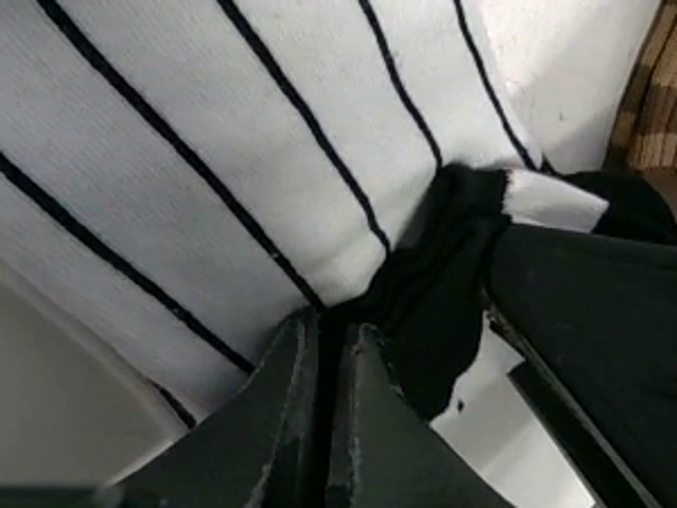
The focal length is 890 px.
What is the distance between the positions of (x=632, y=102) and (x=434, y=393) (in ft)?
0.279

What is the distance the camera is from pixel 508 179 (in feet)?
0.507

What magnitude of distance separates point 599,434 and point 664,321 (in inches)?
0.84

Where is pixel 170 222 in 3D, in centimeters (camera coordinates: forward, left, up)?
(12.3, 2.3, 0.4)

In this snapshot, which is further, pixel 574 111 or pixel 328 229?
pixel 574 111

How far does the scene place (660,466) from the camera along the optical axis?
134mm

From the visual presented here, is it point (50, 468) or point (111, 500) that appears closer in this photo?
point (111, 500)

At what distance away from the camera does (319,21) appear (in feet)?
0.413

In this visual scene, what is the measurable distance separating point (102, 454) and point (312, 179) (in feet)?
0.176

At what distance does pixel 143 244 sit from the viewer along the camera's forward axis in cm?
12.2

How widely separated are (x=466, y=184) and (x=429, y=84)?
0.018 meters

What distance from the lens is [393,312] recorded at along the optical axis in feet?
0.500

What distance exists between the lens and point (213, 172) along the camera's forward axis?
124 mm

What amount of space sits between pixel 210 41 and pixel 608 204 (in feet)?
0.285

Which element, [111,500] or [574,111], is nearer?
[111,500]

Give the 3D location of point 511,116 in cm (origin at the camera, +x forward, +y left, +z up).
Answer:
(16.0, -3.2, 2.5)

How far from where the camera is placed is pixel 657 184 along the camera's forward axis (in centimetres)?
20.6

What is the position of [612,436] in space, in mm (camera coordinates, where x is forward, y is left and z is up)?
(137, -43, -29)

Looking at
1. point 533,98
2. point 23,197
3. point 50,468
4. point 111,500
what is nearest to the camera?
point 111,500

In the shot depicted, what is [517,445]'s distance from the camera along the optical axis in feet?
0.764

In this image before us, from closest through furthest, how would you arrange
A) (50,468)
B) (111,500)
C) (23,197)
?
(111,500)
(23,197)
(50,468)

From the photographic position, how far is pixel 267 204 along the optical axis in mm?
132

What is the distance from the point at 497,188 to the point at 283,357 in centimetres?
5.4
